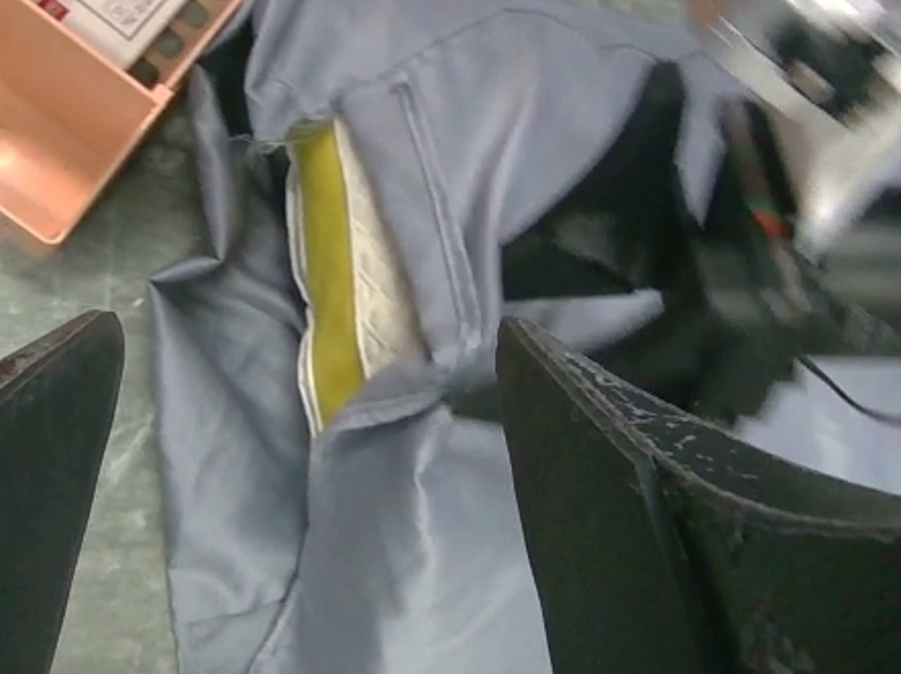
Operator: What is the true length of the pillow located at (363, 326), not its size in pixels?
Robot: 114 mm
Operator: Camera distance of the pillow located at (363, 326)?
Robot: 340 mm
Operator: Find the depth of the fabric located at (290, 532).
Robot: 392 mm
